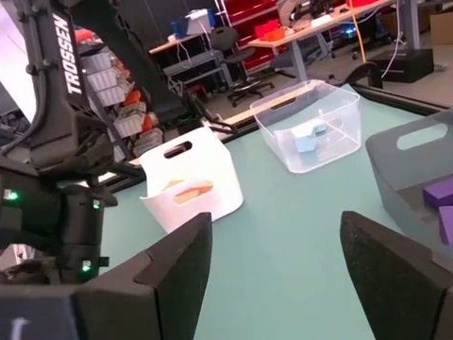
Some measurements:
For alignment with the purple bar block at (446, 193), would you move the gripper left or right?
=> Right, judging by the image.
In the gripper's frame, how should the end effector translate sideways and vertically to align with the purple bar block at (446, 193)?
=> You'd move 19.5 cm right and 7.4 cm down.
